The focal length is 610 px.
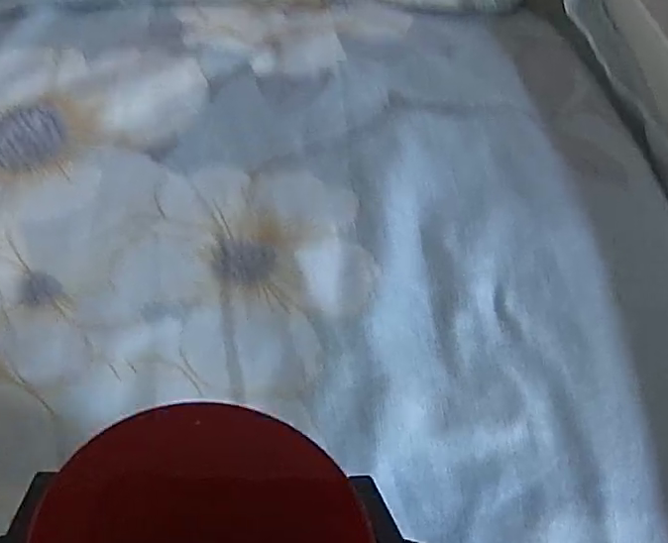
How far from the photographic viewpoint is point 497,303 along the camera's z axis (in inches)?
7.89

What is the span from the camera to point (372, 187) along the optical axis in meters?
0.22

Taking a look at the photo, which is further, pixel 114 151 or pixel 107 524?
pixel 114 151

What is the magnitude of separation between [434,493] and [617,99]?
201mm

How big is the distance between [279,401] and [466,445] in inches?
2.28

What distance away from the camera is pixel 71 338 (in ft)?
0.57

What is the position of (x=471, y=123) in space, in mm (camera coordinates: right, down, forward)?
(59, -61, 246)

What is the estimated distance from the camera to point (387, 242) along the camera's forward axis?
0.21m

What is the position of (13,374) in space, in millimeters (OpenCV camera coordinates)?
(-96, 31, 164)

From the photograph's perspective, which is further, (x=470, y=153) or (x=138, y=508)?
(x=470, y=153)

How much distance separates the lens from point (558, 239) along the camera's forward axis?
217 millimetres

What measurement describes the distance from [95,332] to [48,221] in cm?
4.9

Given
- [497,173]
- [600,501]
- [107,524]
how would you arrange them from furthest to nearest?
[497,173] → [600,501] → [107,524]

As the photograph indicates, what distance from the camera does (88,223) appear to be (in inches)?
7.80

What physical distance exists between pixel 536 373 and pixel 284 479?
127 millimetres

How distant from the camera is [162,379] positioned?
0.567 ft

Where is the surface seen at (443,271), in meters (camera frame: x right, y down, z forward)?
(0.037, 0.000, 0.205)

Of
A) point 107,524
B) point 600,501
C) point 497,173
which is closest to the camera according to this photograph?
point 107,524

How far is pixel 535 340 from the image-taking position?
0.637ft

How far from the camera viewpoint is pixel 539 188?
9.05 inches

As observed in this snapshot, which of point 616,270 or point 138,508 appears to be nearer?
point 138,508

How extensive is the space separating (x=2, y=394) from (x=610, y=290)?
0.681 ft

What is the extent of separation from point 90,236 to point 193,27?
12.1 cm
